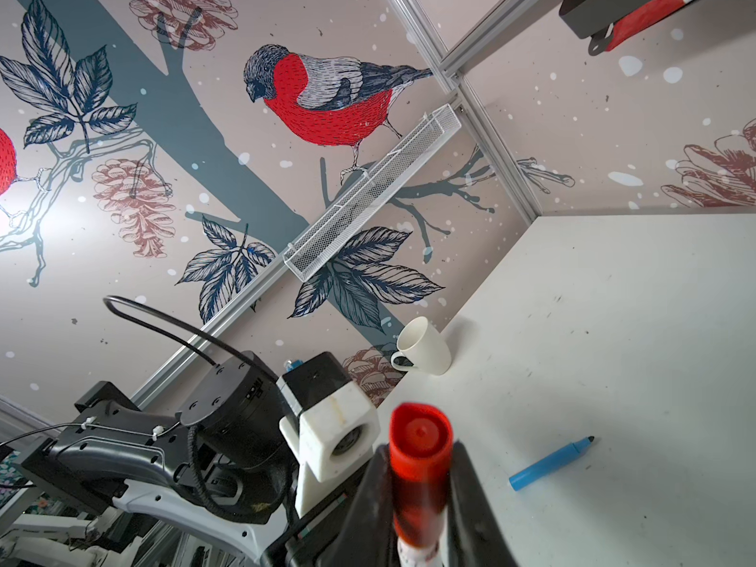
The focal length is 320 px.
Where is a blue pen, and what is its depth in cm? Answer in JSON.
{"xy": [551, 464], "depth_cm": 40.5}
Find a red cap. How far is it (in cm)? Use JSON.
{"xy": [419, 465], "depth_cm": 6.9}
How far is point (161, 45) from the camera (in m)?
0.564
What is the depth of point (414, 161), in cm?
69.1
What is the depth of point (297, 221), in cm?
69.0
